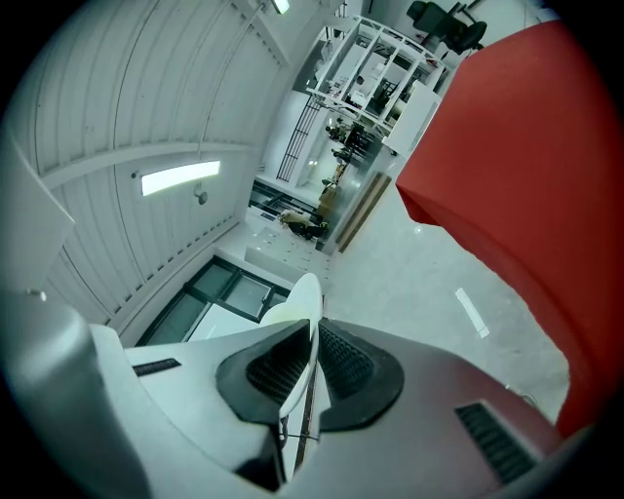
Q: closest to cam between pixel (271, 328) and pixel (387, 366)? Use a full sentence.
A: Looking at pixel (271, 328) and pixel (387, 366), what sits nearer the lens is pixel (387, 366).
Q: For this image, is pixel (362, 369) less than 1.9 inches away from the camera?
A: No
Q: What's the camera depth reading for pixel (272, 355)? Measure in inches. Use a full sentence.
A: From the viewpoint of this photo, pixel (272, 355) is 2.6 inches away.
